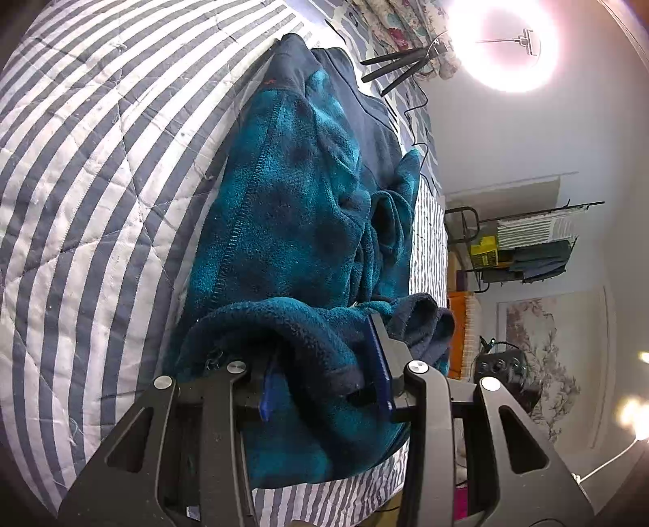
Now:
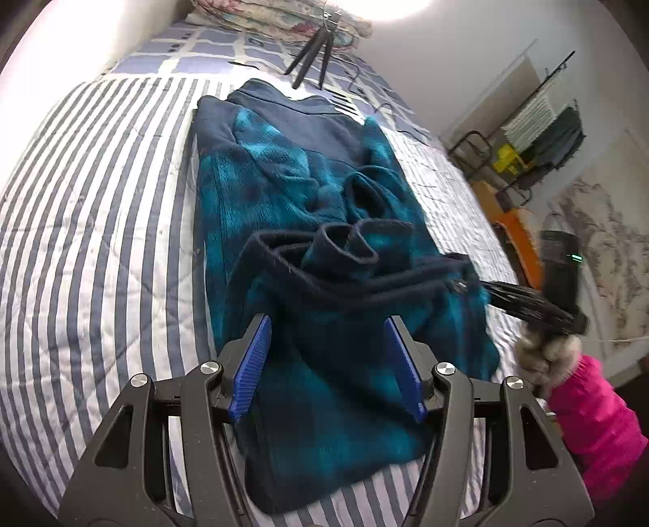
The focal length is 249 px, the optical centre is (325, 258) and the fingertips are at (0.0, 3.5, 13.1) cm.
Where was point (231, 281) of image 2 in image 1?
[241, 234]
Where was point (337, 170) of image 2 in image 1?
[364, 177]
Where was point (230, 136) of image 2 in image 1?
[302, 86]
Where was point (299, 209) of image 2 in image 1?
[334, 199]
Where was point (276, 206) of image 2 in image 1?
[316, 182]
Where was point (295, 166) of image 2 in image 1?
[348, 155]
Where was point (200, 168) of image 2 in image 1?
[256, 96]
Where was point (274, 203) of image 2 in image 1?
[316, 179]
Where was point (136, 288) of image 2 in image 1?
[124, 180]
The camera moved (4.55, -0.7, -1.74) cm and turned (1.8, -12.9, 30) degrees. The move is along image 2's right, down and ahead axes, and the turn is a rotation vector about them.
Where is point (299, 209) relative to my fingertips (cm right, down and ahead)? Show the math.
In image 1: (334, 199)
Lens distortion: small
Without the rotation = (334, 199) rotated by (-1.8, 12.9, -30) degrees = (359, 195)
Shift in x = 359 - 299 = 60 px
Pixels from centre = 359 - 325 = 34 px
Depth = (focal length * move right - pixels from centre * move ahead) / shift = (249 * 4.55 - 34 * (-1.74)) / 60 = (1132.95 - (-59.16)) / 60 = 1192.11 / 60 = 19.9 cm
Right of the camera = (x - centre x) * depth / focal length = (299 - 325) * 19.9 / 249 = -2.1 cm
Down from the camera = (y - centre y) * depth / focal length = (209 - 258) * 19.9 / 249 = -3.9 cm
Offset = (right, down, depth) - fingertips = (-2.1, -3.9, 19.9) - (0.0, 3.5, 13.1) = (-2.1, -7.4, 6.8) cm
Between the fingers? no
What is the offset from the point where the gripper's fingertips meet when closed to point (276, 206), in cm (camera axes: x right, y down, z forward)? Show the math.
In image 1: (316, 182)
Lens distortion: small
Without the rotation = (316, 182) rotated by (-1.8, 12.9, -30) degrees = (335, 190)
Shift in x = 335 - 276 = 59 px
Pixels from centre = 335 - 325 = 10 px
Depth = (focal length * move right - pixels from centre * move ahead) / shift = (249 * 4.55 - 10 * (-1.74)) / 59 = (1132.95 - (-17.4)) / 59 = 1150.35 / 59 = 19.5 cm
Right of the camera: about -4.0 cm
Down from the camera: about -4.2 cm
Offset = (right, down, depth) - fingertips = (-4.0, -4.2, 19.5) - (0.0, 3.5, 13.1) = (-4.0, -7.7, 6.4) cm
Between the fingers? no
